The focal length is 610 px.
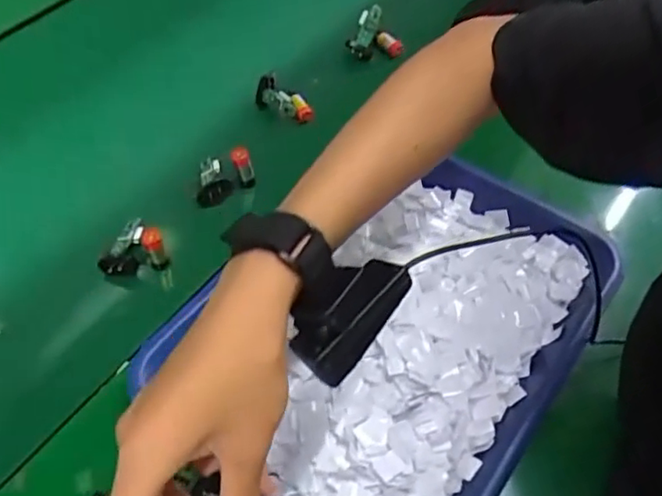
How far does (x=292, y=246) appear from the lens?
292mm

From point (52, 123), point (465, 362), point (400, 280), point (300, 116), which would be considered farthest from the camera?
point (52, 123)

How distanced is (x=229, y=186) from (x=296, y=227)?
278mm

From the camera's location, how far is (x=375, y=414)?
0.432m

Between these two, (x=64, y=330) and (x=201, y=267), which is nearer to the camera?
(x=64, y=330)

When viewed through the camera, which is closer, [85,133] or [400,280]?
[400,280]

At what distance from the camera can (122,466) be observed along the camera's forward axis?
0.269 m

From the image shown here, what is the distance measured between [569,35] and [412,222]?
214 mm

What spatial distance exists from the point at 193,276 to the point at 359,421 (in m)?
0.867

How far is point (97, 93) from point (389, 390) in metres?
0.772

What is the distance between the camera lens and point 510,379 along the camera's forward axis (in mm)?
453

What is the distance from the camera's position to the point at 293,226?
29.5 centimetres

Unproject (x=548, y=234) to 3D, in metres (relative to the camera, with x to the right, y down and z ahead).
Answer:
(0.185, -0.012, 0.522)

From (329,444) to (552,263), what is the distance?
0.236 m

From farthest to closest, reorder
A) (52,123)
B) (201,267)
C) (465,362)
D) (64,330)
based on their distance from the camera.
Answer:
(201,267), (64,330), (52,123), (465,362)

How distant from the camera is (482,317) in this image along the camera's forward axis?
0.468 meters

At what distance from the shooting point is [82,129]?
1037 millimetres

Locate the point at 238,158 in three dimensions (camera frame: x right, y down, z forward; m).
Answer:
(-0.084, -0.081, 0.555)

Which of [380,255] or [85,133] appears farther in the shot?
[85,133]

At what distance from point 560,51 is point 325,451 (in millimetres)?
294

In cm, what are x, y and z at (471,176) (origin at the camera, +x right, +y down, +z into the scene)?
(12.4, -6.3, 54.5)

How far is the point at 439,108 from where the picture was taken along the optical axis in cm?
35.8

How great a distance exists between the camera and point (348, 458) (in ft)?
1.348
